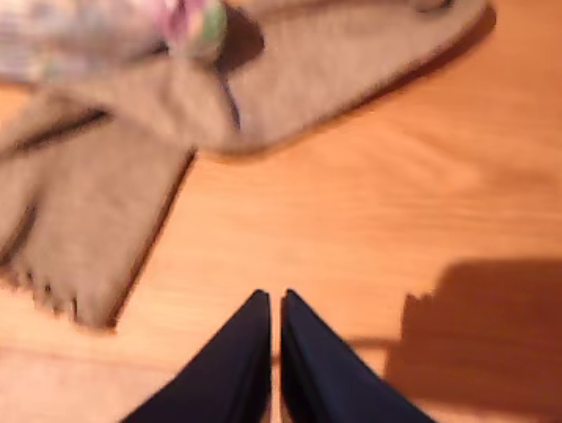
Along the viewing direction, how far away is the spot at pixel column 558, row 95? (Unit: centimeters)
29.2
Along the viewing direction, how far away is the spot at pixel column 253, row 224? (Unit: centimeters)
27.7
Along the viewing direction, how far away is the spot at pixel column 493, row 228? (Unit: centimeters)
27.8
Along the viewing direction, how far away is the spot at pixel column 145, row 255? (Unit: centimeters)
27.4
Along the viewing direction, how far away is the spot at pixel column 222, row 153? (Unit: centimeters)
26.5
